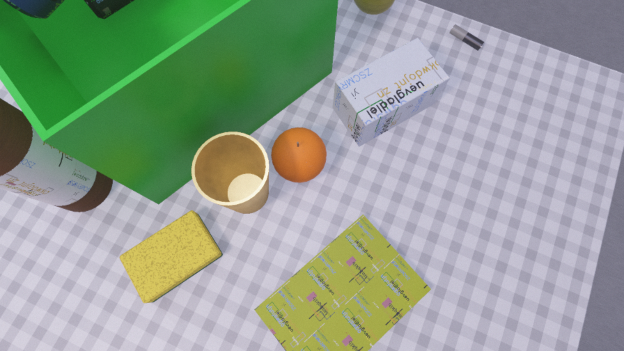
Prompt: Please compute the straight-line distance between the box at [388, 91] and the sponge at [170, 257].
[1] 18.7 centimeters
[2] 32.8 centimeters
Response: [2]

Prompt: Please compute the straight-line distance between the cup at [232, 172] and the spot at pixel [546, 9].
[1] 235.4 centimeters
[2] 140.1 centimeters
Response: [2]

Prompt: Please compute the straight-line distance between the spot at pixel [468, 42] and the battery at [466, 37].
Response: 0.8 centimeters.

Prompt: Please compute the straight-line distance between the spot at pixel [1, 348] and the spot at pixel [206, 230].
[1] 55.2 centimeters
[2] 27.0 centimeters
[3] 13.2 centimeters
Response: [2]

Prompt: Please compute the straight-line distance between the spot at pixel [184, 224] and the spot at pixel [161, 33].
[1] 54.0 centimeters
[2] 29.8 centimeters
Response: [2]

Prompt: What is the distance between the camera and the cup at [232, 172]?
[1] 23.8 centimeters
[2] 48.2 centimeters
Response: [2]

Prompt: For the battery at [466, 37] and the sponge at [170, 257], how much farther from the camera is the first?
[1] 5.4 centimeters
[2] 2.8 centimeters
[3] 1.5 centimeters
[4] 10.1 centimeters
Response: [4]

Prompt: Which of the spot at pixel [546, 9] or the box at [388, 91] is the shorter distance from the camera?
[1] the spot at pixel [546, 9]
[2] the box at [388, 91]
Response: [2]

